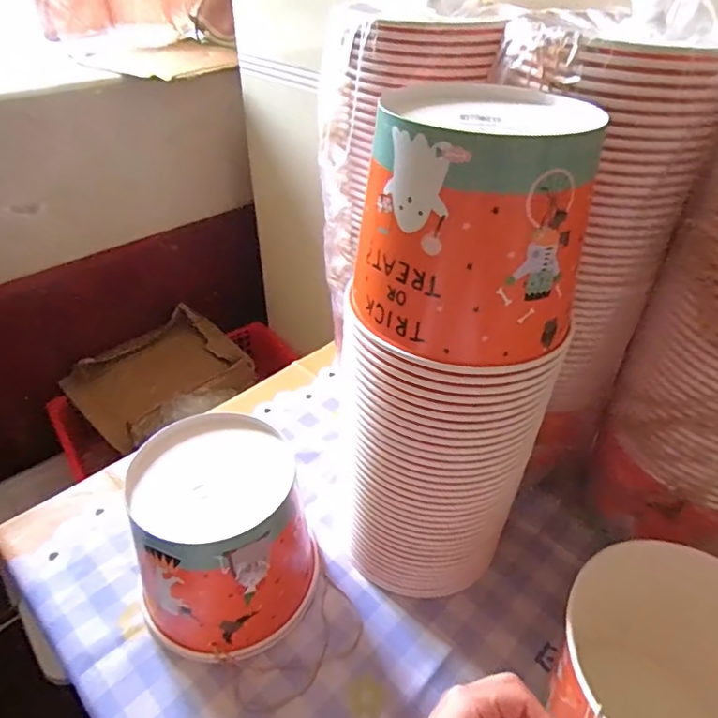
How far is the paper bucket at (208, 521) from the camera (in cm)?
45.1
